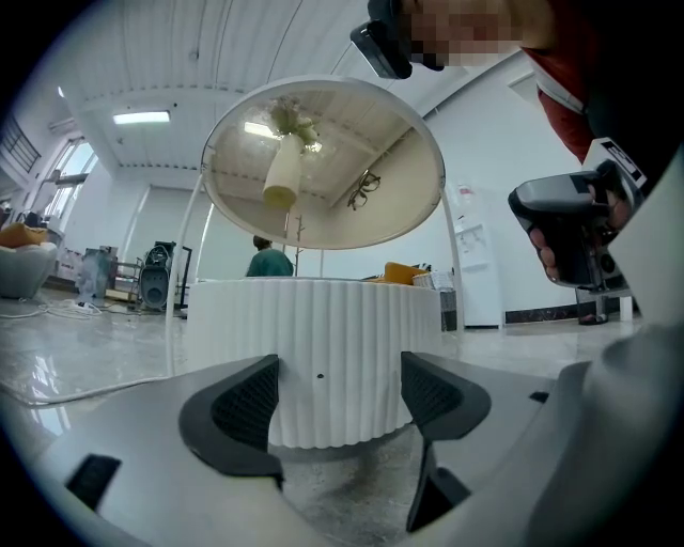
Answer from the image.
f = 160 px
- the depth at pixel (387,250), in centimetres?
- Around 218.5 centimetres.
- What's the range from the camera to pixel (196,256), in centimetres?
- Estimated at 242.6 centimetres.
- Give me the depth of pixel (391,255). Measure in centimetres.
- The depth is 210.3 centimetres.
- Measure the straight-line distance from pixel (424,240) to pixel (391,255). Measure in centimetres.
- roughly 51.2 centimetres
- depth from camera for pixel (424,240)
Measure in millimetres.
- 1688 millimetres, roughly.
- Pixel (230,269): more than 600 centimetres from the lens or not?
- no
